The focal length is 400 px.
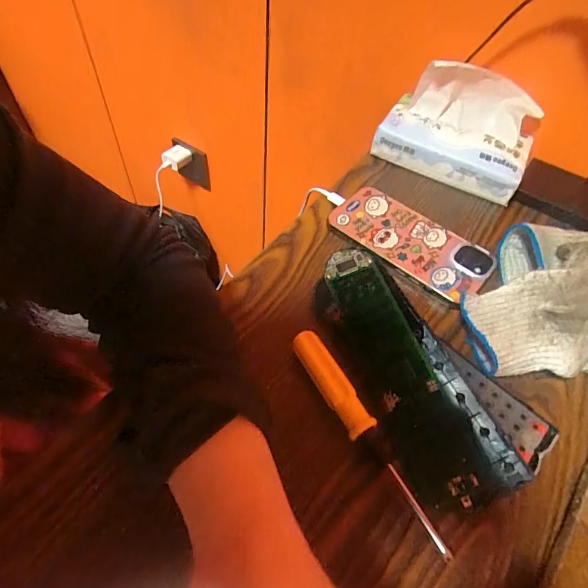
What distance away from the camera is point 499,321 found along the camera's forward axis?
0.280 meters

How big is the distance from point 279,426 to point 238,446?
0.075 metres

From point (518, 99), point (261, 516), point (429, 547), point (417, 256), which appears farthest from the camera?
point (518, 99)

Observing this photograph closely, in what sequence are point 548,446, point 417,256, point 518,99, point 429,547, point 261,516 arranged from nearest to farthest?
point 261,516, point 429,547, point 548,446, point 417,256, point 518,99

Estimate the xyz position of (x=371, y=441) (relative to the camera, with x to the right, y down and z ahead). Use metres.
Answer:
(0.050, 0.095, 0.260)

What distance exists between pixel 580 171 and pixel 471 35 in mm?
176

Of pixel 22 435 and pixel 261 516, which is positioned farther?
pixel 22 435

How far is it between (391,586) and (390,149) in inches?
14.55

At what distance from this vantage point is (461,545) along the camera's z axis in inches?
9.25

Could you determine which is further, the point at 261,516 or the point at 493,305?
the point at 493,305

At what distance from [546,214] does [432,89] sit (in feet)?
0.549

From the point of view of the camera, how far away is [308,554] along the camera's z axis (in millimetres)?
174

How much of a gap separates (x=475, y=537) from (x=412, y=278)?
186 mm

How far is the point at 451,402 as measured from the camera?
26.3 centimetres

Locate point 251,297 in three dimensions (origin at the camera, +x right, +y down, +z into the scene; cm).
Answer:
(-3.4, 0.3, 32.5)

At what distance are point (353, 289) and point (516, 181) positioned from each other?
0.208 meters

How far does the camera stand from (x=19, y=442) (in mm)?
244

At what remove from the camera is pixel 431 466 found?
25.1cm

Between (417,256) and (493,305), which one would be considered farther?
(417,256)

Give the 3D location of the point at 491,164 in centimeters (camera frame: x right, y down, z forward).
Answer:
(18.7, -12.3, 38.3)

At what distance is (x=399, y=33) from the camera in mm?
332

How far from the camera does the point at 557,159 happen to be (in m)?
0.417

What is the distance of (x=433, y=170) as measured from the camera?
41.3 centimetres
